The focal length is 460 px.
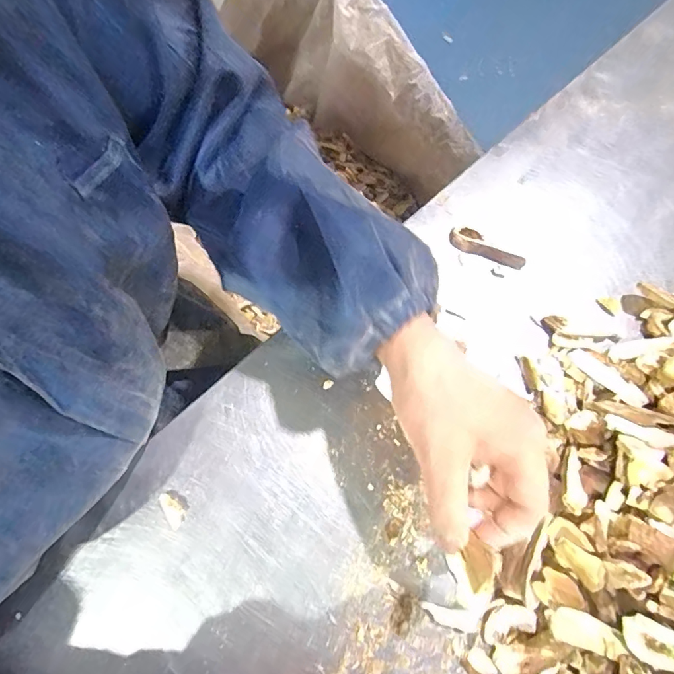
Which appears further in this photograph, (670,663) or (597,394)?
(597,394)

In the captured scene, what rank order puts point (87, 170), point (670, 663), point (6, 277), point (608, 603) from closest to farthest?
point (6, 277) < point (87, 170) < point (670, 663) < point (608, 603)

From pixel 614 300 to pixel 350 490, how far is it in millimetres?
261

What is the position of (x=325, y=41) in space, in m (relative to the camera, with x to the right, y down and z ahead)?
(-0.018, -0.447, 0.693)

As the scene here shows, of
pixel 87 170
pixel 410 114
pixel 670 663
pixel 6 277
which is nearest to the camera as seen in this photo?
pixel 6 277

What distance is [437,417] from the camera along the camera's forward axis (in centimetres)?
23.2

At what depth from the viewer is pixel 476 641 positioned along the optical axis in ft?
0.935

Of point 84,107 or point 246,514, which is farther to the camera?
point 246,514

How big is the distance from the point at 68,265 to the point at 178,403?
21.6 cm

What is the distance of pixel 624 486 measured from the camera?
294 mm

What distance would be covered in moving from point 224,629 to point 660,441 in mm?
299

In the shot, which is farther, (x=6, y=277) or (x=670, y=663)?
(x=670, y=663)

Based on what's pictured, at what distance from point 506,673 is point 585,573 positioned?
7.8cm

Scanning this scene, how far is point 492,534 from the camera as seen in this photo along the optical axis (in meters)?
0.250

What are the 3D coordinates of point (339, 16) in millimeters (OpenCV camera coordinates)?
(4, -420, 599)

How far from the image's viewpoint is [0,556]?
201 mm

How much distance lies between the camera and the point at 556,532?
0.970 ft

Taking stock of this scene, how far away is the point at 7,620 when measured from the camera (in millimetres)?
274

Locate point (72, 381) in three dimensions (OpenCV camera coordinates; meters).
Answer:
(-0.136, 0.023, 0.236)

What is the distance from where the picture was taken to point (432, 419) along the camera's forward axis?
0.762 feet

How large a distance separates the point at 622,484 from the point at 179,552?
28.8 centimetres

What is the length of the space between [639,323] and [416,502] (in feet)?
0.765

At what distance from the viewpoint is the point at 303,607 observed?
28.8cm
